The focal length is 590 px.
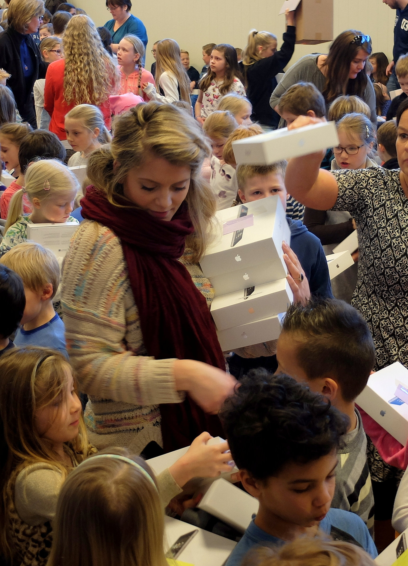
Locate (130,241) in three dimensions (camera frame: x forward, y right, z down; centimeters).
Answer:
(150, -19, -11)

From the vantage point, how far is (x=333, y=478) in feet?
4.23

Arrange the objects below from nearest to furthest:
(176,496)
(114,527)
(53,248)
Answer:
(114,527) → (176,496) → (53,248)

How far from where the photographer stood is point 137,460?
123 cm

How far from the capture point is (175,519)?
53.9 inches

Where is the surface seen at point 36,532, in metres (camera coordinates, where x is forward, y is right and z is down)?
(1.51, -0.43, 0.64)

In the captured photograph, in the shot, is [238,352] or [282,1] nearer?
[238,352]

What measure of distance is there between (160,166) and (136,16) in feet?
36.4

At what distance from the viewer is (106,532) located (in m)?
1.10

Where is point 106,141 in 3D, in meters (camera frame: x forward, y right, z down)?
(4.15, -0.69, -1.00)

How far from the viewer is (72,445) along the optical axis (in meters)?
1.75

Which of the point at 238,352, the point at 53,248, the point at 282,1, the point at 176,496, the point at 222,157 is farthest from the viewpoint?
the point at 282,1

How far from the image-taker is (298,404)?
1.27 metres

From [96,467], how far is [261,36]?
18.0 feet

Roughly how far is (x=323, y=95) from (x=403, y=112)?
8.21ft

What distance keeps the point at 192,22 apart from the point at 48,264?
9.76 metres

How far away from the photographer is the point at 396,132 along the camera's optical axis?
378cm

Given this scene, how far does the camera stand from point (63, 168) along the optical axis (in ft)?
9.90

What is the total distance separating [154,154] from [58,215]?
1688 millimetres

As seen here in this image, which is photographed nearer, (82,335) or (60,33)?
(82,335)

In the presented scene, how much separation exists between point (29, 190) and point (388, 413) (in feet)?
6.66

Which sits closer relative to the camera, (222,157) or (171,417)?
(171,417)

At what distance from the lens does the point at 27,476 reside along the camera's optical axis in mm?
1510
